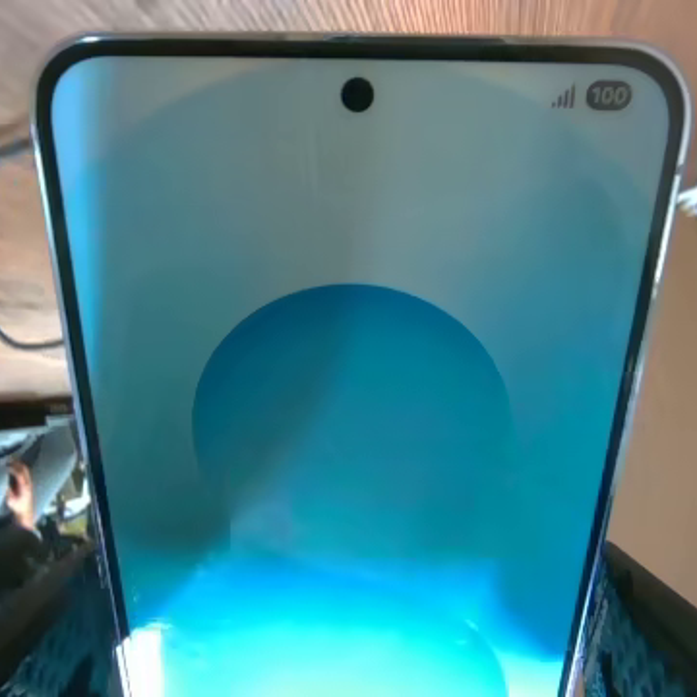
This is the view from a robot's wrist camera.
<question>What's the hand-relative offset to the phone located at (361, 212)?
1: right 0.1 inches / down 2.2 inches / back 0.0 inches 2: right 0.1 inches / up 2.2 inches / back 0.0 inches</question>
<answer>2</answer>
